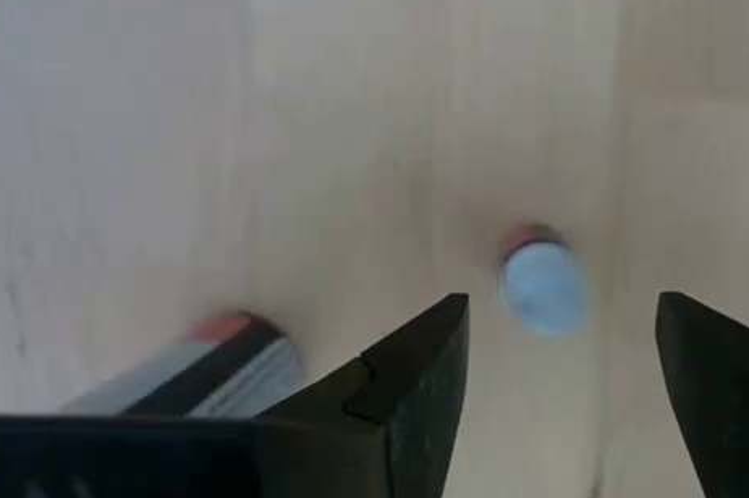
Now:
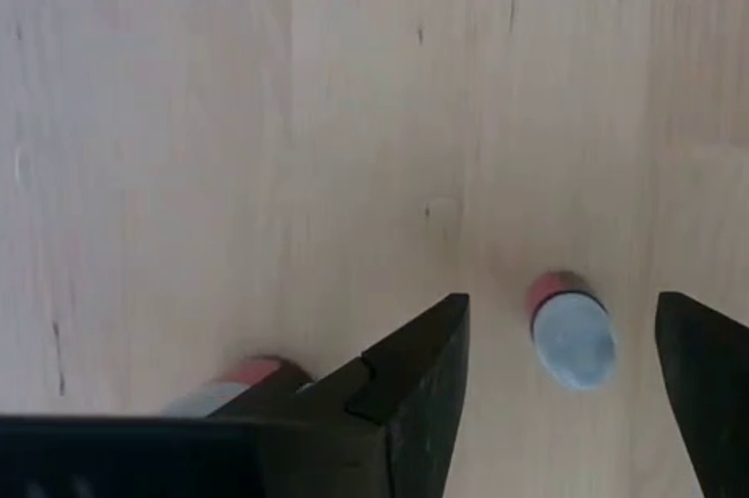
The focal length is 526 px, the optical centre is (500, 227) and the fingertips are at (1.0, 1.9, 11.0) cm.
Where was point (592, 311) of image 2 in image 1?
[562, 259]
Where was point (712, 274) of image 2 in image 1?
[677, 226]
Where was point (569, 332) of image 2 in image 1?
[539, 280]
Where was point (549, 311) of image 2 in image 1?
[519, 260]
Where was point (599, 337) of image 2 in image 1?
[568, 283]
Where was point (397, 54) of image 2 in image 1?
[364, 5]
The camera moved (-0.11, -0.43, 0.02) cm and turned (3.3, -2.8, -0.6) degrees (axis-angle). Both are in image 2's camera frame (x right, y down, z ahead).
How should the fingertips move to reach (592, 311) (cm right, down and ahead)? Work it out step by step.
Same point in image 1: (562, 259)
Lens distortion: small
With the camera's turn undone = (562, 259) rotated by (-3.3, 2.8, 0.6) degrees = (588, 291)
Shift in y = 291 − 311 = -20 px
Pixels from centre = 291 − 227 = 64 px
Depth = (focal length × move down − pixels from centre × move ahead) / shift = (526 × (-0.43) − 64 × 0.02) / (-20) = (-226.18 − 1.28) / (-20) = -227.46 / (-20) = 11.4 cm
Right of the camera = (x − centre x) × depth / focal length = (592 − 500) × 11.4 / 526 = 2.0 cm
Down from the camera = (y − centre y) × depth / focal length = (311 − 227) × 11.4 / 526 = 1.8 cm
Offset = (right, down, depth) − fingertips = (2.0, 1.8, 11.4) − (1.0, 1.9, 11.0) = (1.0, -0.1, 0.4) cm
Between the fingers? yes
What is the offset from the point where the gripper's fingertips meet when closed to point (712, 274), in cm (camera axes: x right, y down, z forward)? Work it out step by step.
Same point in image 1: (677, 226)
Lens distortion: small
With the camera's turn undone = (677, 226) rotated by (-3.3, 2.8, 0.6) degrees = (706, 259)
Shift in y = 259 − 274 = -15 px
Pixels from centre = 259 − 227 = 32 px
Depth = (focal length × move down − pixels from centre × move ahead) / shift = (526 × (-0.43) − 32 × 0.02) / (-15) = (-226.18 − 0.64) / (-15) = -226.82 / (-15) = 15.1 cm
Right of the camera = (x − centre x) × depth / focal length = (712 − 500) × 15.1 / 526 = 6.1 cm
Down from the camera = (y − centre y) × depth / focal length = (274 − 227) × 15.1 / 526 = 1.3 cm
Offset = (right, down, depth) − fingertips = (6.1, 1.3, 15.1) − (1.0, 1.9, 11.0) = (5.1, -0.6, 4.1) cm
Between the fingers? no
